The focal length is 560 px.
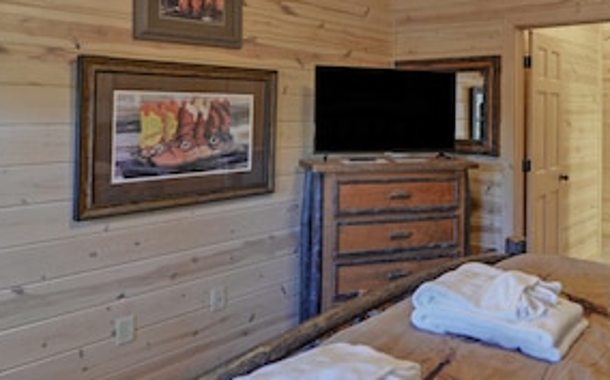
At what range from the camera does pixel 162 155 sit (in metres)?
3.03

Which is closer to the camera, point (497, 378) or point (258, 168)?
point (497, 378)

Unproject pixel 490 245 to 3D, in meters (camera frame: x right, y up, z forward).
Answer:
(1.28, -0.39, 3.71)

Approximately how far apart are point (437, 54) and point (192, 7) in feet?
5.52

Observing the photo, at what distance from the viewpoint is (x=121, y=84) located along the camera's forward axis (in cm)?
288

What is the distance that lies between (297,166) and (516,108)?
1474 millimetres

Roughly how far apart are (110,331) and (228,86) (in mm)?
1302

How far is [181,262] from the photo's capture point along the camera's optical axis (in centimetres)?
319

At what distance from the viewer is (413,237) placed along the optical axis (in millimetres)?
3316

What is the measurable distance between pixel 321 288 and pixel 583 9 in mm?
2278

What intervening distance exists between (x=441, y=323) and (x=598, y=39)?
4076 millimetres

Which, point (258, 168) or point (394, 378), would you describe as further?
point (258, 168)

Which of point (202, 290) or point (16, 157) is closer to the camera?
point (16, 157)

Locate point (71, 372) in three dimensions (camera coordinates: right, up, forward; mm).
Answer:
(-950, -771, 2923)

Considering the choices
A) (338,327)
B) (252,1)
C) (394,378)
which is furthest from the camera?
(252,1)

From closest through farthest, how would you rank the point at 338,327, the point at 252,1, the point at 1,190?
the point at 338,327
the point at 1,190
the point at 252,1

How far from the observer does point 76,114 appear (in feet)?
9.19

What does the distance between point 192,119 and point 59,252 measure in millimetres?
825

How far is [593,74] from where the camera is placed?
14.7 ft

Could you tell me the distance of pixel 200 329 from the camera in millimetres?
3300

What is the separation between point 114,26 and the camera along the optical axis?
2867 mm

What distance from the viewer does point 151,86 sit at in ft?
9.69

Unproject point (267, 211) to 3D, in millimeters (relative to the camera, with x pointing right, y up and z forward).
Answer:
(-176, -109, 3495)
